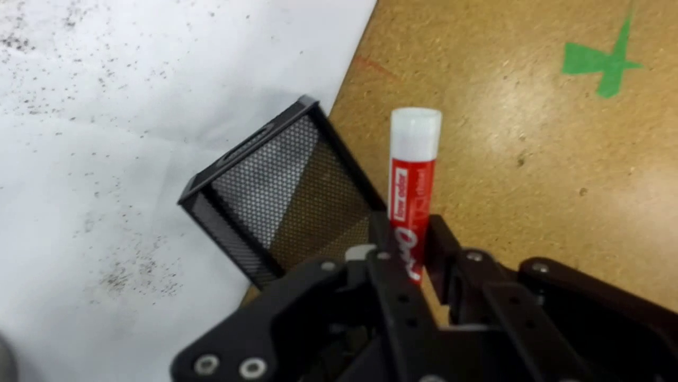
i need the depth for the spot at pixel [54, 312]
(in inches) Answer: about 11.1 in
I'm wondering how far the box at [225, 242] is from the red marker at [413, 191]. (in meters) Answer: about 0.164 m
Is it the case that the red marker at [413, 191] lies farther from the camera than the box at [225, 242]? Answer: no
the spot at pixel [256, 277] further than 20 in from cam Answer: no
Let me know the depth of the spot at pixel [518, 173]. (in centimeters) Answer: about 32.1 cm
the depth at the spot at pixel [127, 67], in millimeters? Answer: about 245 mm
